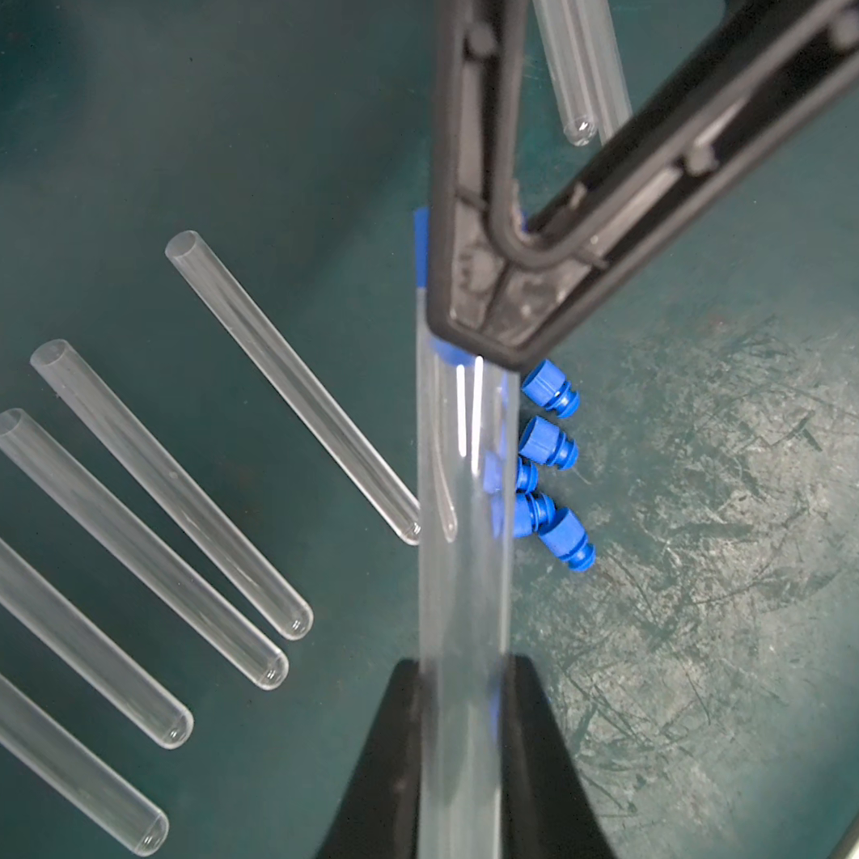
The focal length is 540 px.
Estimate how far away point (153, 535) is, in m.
0.22
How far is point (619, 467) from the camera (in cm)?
21.4
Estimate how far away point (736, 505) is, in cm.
21.2
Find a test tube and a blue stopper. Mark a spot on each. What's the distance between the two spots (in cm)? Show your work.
Test tube: pixel (57, 360), depth ≈ 22.3 cm
Blue stopper: pixel (547, 387), depth ≈ 20.6 cm
Offset in the image plane ≈ 19.9 cm
Depth offset = 22.3 - 20.6 = 1.7 cm
Straight-line distance = sqrt(offset in the image plane^2 + depth offset^2) = sqrt(19.9^2 + 1.7^2) = 20.0 cm
